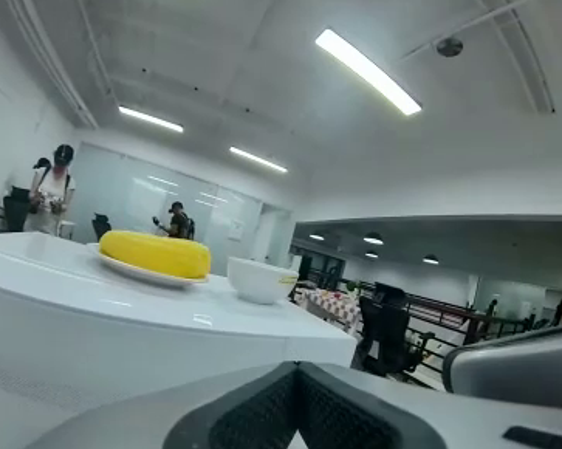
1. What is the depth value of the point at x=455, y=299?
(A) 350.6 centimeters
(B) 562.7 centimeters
B
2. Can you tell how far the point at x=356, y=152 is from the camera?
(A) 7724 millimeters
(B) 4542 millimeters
B
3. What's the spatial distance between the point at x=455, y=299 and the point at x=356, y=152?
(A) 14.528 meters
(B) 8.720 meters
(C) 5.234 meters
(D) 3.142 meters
C
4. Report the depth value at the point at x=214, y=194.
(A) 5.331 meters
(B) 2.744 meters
A
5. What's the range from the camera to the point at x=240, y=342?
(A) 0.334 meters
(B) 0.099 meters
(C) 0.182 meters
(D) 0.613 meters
C
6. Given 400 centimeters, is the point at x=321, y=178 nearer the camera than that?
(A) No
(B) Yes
A
